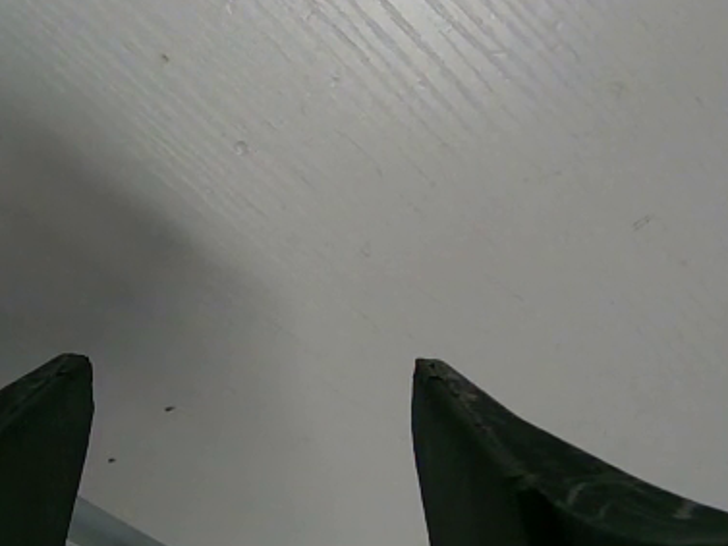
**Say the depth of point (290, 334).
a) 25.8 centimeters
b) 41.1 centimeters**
a

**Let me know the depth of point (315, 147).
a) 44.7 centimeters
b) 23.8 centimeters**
b

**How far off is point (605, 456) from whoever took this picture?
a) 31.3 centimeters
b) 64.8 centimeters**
a

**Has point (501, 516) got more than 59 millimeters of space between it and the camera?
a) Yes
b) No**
a

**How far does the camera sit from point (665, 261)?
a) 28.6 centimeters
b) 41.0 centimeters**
a

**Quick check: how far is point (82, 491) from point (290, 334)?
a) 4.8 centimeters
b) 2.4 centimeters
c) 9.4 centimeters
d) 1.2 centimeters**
c

